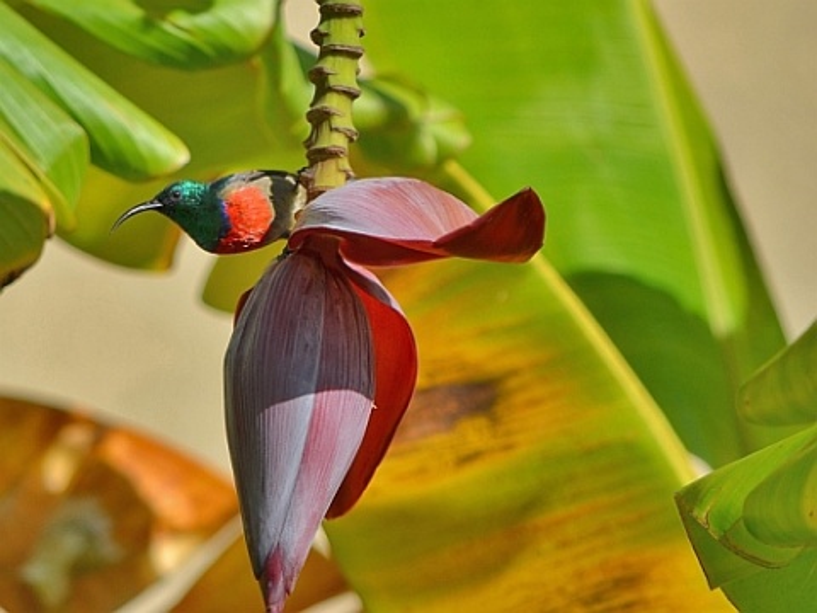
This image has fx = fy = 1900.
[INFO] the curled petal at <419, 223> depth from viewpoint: 889 mm
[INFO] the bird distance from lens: 944 mm
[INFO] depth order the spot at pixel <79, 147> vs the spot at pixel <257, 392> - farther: the spot at pixel <79, 147>
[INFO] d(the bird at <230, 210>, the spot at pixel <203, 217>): 15 mm
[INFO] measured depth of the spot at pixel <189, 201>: 950 mm
